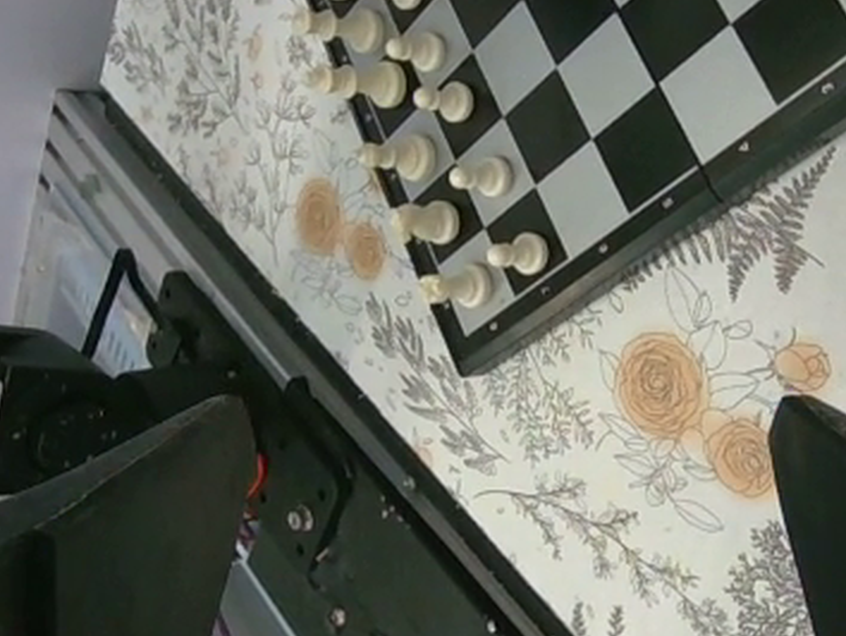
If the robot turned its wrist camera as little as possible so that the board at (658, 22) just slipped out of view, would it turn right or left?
Left
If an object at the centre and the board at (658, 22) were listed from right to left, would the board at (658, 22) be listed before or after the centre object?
Before
